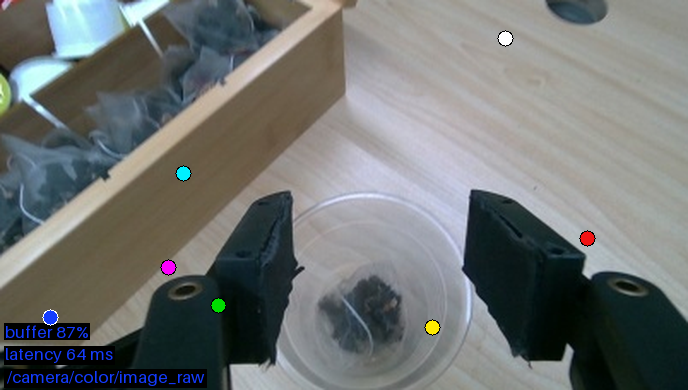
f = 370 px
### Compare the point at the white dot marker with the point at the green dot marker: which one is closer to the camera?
The point at the green dot marker is nearer the lens.

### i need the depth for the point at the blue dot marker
Roughly 17.7 cm from the viewpoint.

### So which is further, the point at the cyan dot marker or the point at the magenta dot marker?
That's the point at the magenta dot marker.

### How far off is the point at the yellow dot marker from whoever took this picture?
The camera is 20.3 cm from the point at the yellow dot marker.

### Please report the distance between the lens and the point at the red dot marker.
Somewhere near 22.2 cm.

